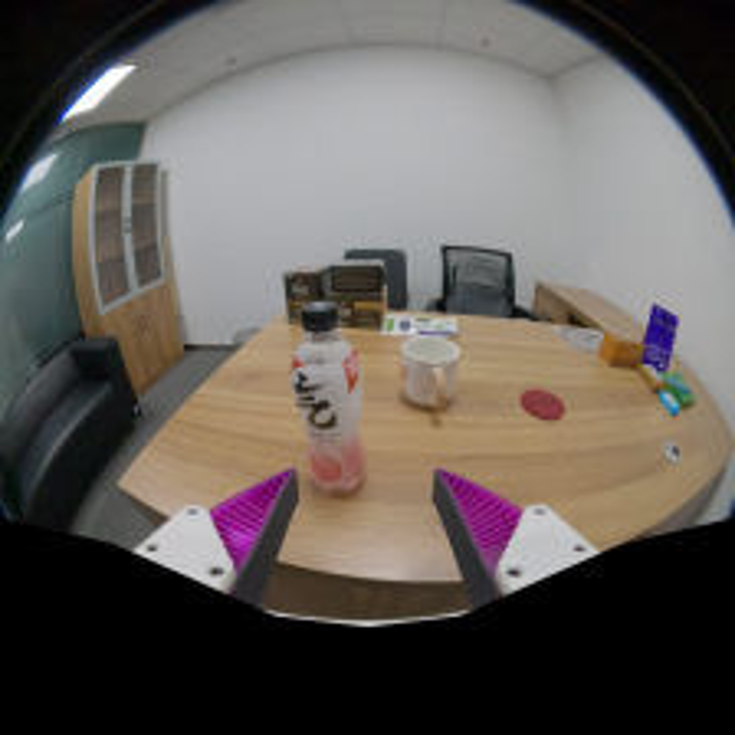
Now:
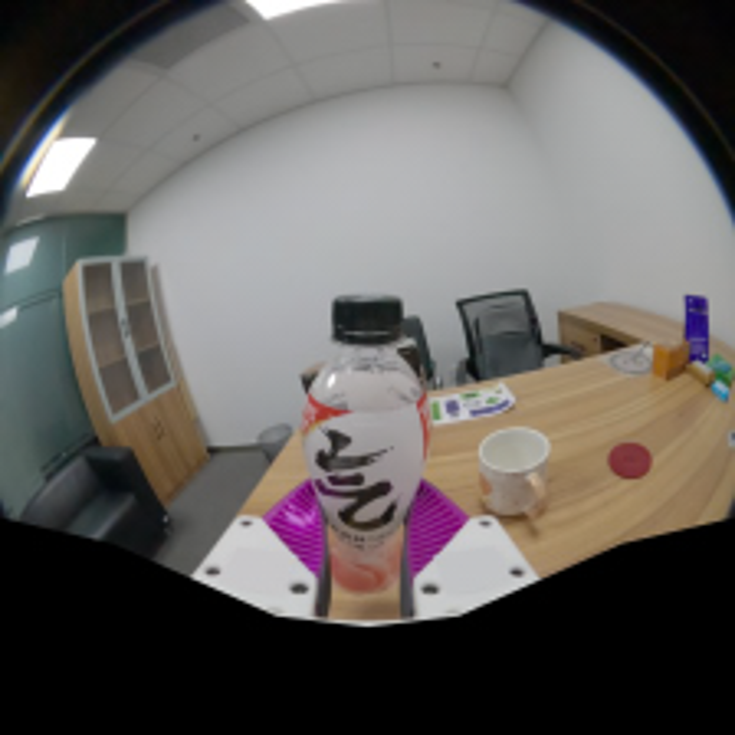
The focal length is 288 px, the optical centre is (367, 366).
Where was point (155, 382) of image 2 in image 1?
[147, 277]
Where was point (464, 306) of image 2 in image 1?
[448, 252]
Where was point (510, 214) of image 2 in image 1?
[516, 184]
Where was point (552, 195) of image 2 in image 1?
[564, 180]
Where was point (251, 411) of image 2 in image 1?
[231, 313]
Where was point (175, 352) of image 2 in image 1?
[170, 251]
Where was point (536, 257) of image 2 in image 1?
[531, 228]
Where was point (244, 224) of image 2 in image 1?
[260, 140]
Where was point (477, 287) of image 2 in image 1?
[467, 238]
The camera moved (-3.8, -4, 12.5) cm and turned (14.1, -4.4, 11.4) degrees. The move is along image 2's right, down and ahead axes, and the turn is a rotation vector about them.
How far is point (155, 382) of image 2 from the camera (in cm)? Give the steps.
Same point in image 1: (147, 277)
Lens distortion: too large to triangulate
Depth: about 175.3 cm
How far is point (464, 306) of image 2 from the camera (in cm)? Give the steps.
Same point in image 1: (448, 252)
Lens distortion: too large to triangulate
Depth: about 139.0 cm
